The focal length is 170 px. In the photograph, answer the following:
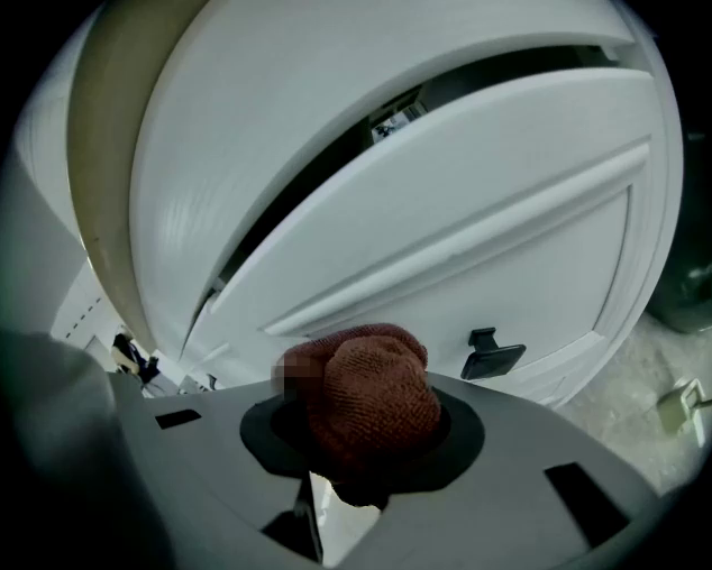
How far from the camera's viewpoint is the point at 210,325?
110 mm

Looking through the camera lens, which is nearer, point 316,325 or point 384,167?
point 384,167

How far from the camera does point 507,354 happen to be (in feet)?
0.211

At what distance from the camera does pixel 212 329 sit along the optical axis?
113mm

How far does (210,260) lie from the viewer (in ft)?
0.229

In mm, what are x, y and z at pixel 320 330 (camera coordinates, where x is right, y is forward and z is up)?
(-18, 85, -24)

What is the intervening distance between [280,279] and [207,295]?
0.259ft

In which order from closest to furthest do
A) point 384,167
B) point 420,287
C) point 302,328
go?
point 384,167, point 420,287, point 302,328

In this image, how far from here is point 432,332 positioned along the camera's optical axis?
0.080m

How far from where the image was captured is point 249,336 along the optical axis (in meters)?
0.101

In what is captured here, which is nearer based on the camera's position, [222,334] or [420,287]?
[420,287]

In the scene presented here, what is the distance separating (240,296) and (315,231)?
2.30 inches

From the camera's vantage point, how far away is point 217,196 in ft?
0.161

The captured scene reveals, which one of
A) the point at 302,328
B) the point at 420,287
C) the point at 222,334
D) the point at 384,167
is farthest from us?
the point at 222,334

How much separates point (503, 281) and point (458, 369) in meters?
0.075

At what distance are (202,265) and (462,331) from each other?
5.53 inches

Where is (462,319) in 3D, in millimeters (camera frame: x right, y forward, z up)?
(50, 72, -16)

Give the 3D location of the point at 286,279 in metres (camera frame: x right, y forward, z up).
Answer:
(-0.028, 0.066, 0.002)

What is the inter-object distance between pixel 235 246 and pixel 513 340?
0.165 metres

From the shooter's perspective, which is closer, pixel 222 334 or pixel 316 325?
pixel 316 325

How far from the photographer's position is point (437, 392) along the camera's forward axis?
69mm

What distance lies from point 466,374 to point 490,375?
0.016 metres

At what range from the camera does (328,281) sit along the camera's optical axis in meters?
0.063
